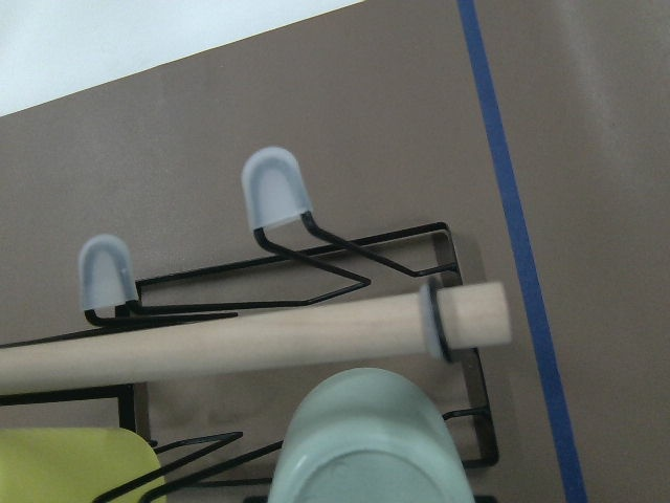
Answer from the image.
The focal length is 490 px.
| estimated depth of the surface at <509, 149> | 11.6 inches |
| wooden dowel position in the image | <231, 335> |
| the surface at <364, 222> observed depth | 12.3 inches |
